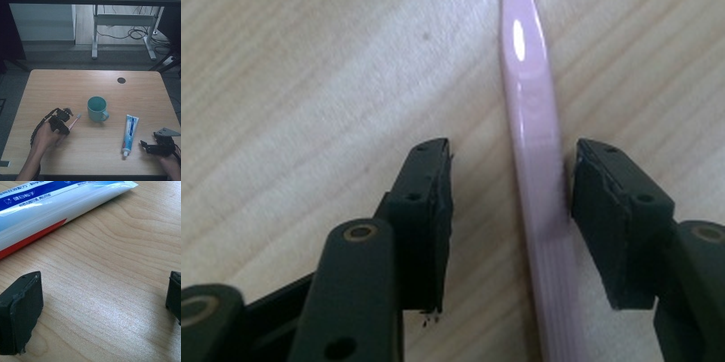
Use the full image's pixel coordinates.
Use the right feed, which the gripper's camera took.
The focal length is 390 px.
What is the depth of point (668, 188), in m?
0.113
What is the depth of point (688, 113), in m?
0.110
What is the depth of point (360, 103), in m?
0.105
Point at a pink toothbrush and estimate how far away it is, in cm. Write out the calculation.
Position in the image: (537, 185)
Endpoints: (518, 180), (563, 174)
Apparent size = √((563 − 518)² + (180 − 174)²) = 45 px
True size ≈ 1.2 cm
Distance = focal length × true size ÷ apparent size = 390 × 1.2 ÷ 45 = 10.4 cm
